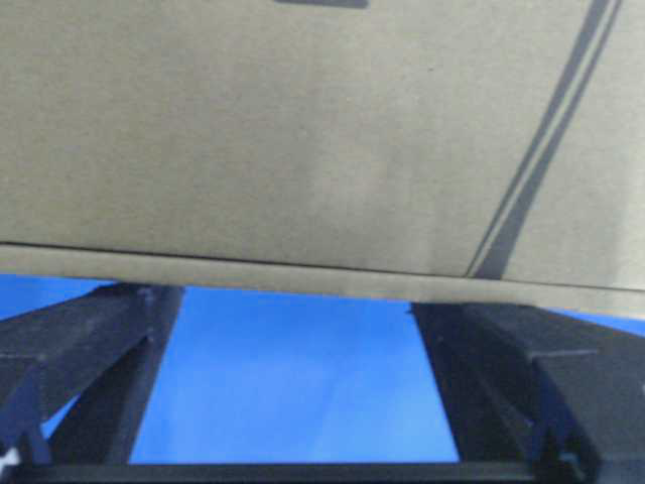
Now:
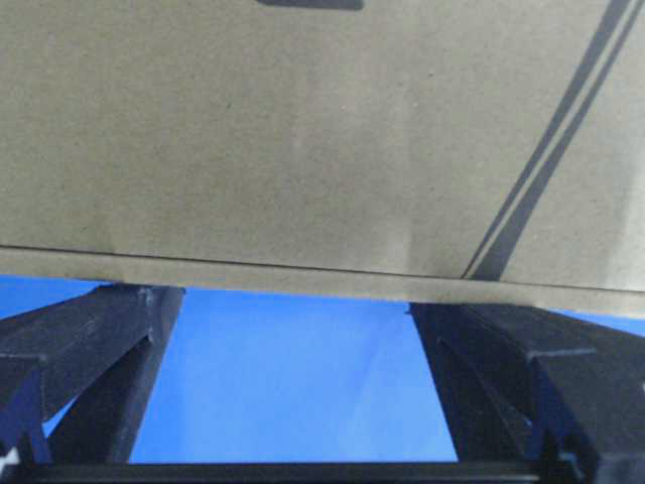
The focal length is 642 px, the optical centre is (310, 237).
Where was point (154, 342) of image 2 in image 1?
on the gripper
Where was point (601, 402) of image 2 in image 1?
on the gripper
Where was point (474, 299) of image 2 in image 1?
moved
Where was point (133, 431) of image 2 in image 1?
on the gripper
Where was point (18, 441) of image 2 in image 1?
on the gripper
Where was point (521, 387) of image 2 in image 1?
on the gripper
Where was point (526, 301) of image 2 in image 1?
moved
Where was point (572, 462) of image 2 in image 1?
on the gripper
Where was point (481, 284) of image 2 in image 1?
moved
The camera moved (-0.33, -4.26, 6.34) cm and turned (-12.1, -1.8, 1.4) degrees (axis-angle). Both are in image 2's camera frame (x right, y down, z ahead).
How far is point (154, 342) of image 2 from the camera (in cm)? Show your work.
Same point in image 1: it moves with the camera, so can't triangulate
Estimated depth ≈ 14.5 cm
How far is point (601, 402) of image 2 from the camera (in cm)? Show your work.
Same point in image 1: it moves with the camera, so can't triangulate
Estimated depth ≈ 8.8 cm
